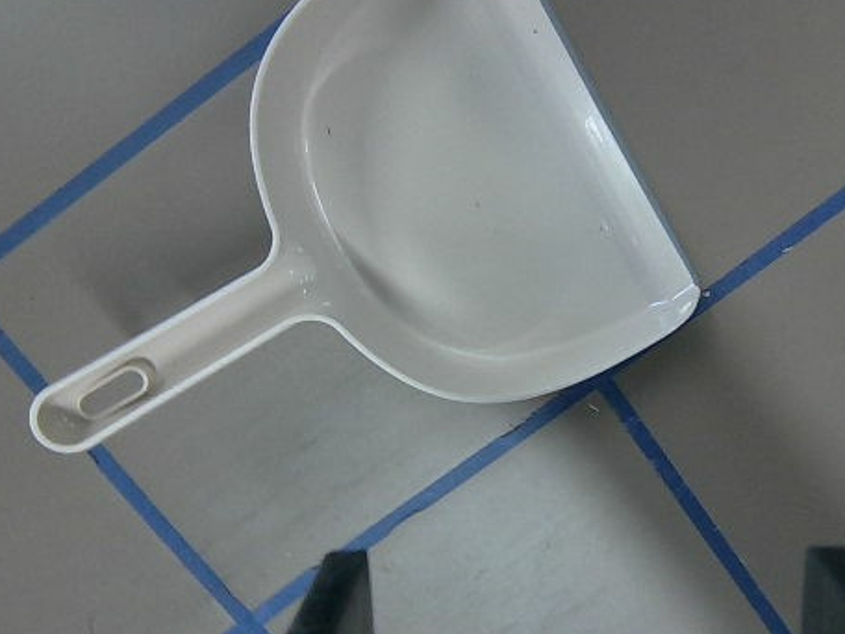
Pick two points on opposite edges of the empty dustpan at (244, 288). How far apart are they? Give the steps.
Real span: about 29.6 cm
Opposite edges: (32, 405), (594, 96)
Span in the image = sqrt((594 - 32)^2 + (405 - 96)^2) = 641 px
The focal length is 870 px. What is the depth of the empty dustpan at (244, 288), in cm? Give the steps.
Distance = focal length * real span / span in the image = 870 * 29.6 / 641 = 40.2 cm
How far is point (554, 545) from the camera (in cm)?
48.8
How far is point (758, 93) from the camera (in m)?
0.451
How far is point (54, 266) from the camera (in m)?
0.443
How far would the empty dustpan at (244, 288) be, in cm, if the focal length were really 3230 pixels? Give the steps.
Distance = focal length * real span / span in the image = 3230 * 29.6 / 641 = 149.2 cm
